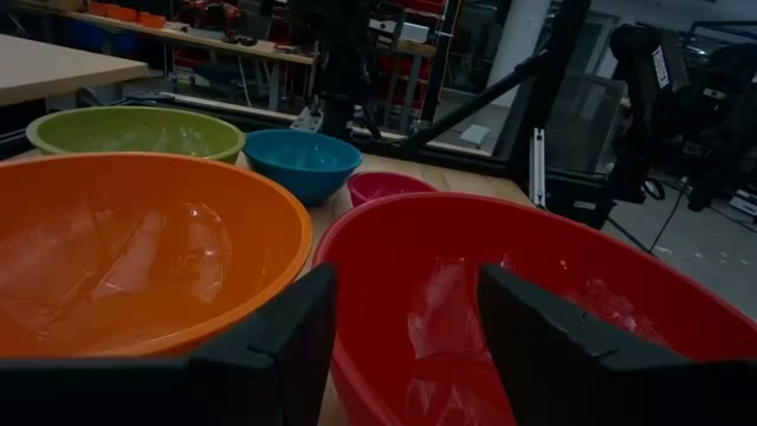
Input: Looking down the gripper's axis, how far ahead of the tips is the red bowl at (568, 270) (centimetres)?
Output: 16.6 cm
Input: Does the red bowl at (568, 270) appear on the left or right relative to the tool tip?
Output: Right
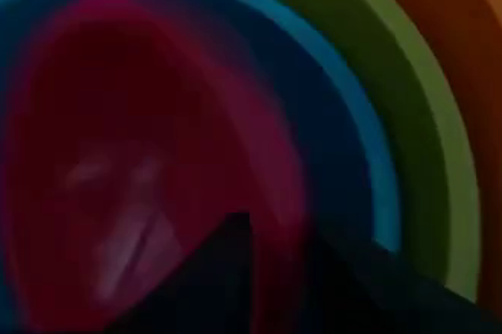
Input: Looking down the gripper's axis, how far ahead of the tips is the pink bowl at (149, 161) (centimetres)?
Output: 3.5 cm
Input: Does the pink bowl at (149, 161) appear on the left or right relative to the tool tip?
Output: Left
